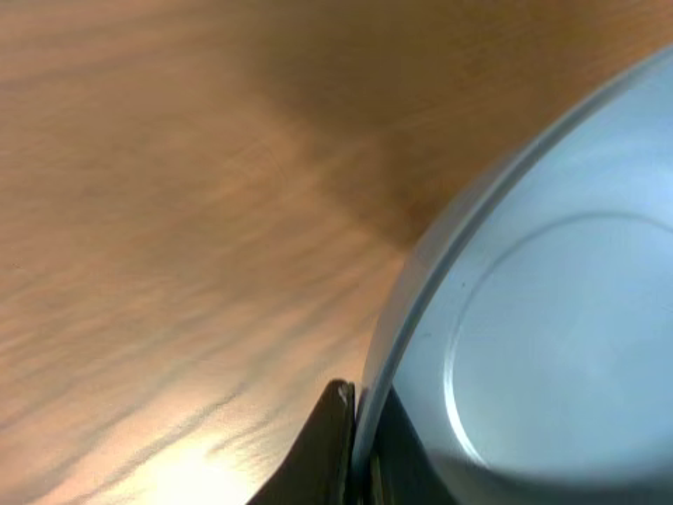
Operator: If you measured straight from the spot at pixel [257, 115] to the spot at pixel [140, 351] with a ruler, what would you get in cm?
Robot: 12.8 centimeters
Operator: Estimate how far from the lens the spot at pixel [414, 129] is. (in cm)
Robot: 23.2 centimeters
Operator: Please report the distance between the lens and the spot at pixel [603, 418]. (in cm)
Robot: 12.6 centimeters
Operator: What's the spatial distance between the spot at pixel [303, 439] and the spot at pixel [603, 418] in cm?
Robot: 10.2 centimeters
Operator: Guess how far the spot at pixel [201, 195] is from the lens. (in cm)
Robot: 22.4 centimeters
